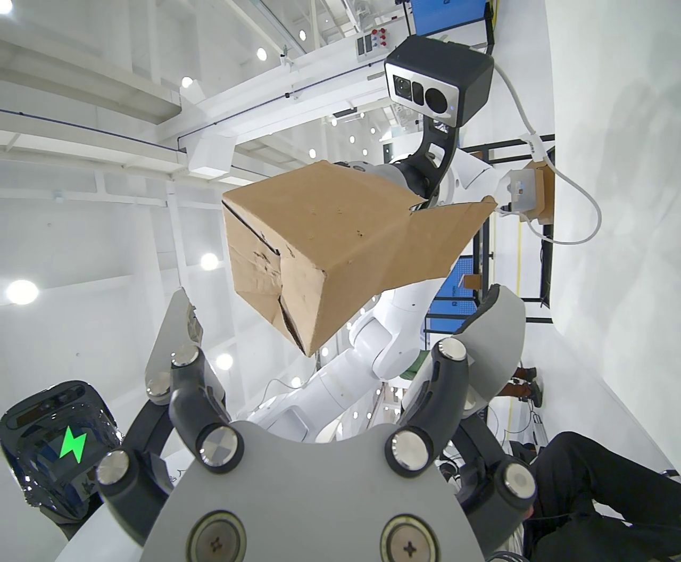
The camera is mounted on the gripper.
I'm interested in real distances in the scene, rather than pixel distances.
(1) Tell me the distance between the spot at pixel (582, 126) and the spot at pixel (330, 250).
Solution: 419 mm
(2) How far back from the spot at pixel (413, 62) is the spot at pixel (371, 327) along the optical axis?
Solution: 292 mm
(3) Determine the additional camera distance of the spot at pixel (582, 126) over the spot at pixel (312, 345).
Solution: 137 mm
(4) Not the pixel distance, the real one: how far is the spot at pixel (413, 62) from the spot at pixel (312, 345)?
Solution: 187 mm
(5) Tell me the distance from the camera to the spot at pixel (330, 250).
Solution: 117 mm
